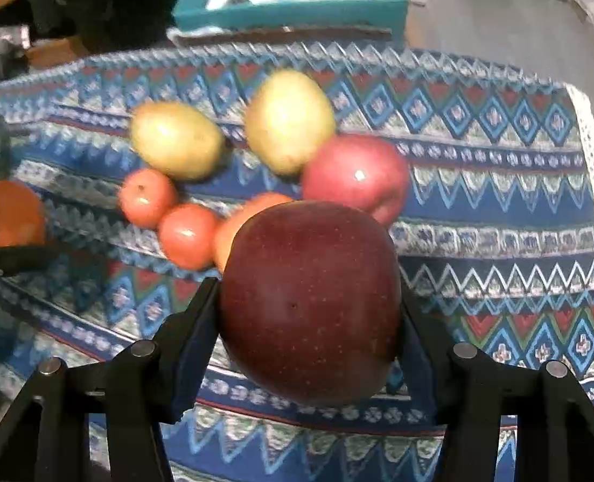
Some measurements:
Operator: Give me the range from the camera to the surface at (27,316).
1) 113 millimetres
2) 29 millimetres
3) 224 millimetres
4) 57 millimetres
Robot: 3) 224 millimetres
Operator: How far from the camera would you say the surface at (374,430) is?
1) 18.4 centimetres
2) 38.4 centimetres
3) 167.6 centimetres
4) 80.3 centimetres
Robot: 1) 18.4 centimetres
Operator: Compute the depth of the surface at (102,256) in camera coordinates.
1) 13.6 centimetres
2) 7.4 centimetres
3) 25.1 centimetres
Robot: 3) 25.1 centimetres
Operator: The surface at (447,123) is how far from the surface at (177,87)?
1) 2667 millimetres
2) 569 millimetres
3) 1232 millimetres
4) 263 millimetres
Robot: 4) 263 millimetres
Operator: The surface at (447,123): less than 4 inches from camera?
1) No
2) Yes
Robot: 1) No
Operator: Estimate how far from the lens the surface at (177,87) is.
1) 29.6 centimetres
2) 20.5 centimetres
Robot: 1) 29.6 centimetres
